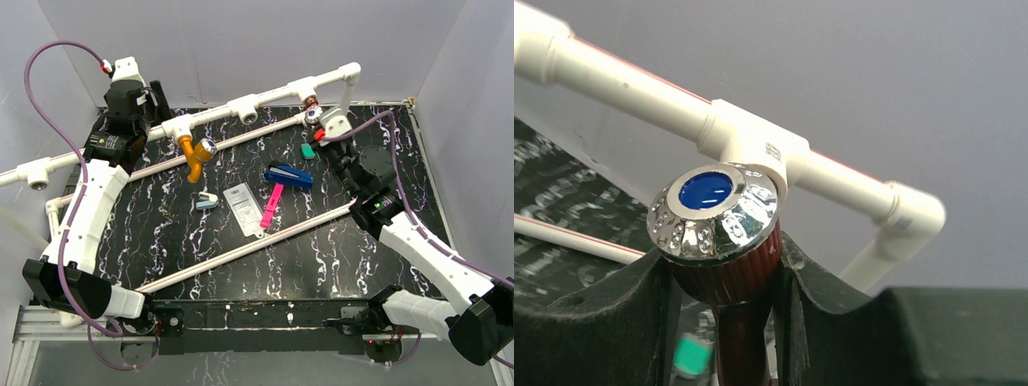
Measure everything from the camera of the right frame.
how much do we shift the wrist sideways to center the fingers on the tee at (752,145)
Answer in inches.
right by 0.5 in
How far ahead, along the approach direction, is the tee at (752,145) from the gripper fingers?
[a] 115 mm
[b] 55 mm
b
